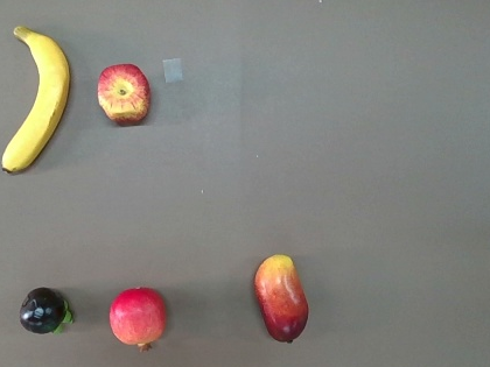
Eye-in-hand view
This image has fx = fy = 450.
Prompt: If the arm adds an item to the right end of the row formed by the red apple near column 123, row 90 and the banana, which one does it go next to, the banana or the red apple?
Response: the red apple

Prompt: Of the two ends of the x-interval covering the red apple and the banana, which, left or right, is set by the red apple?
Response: right

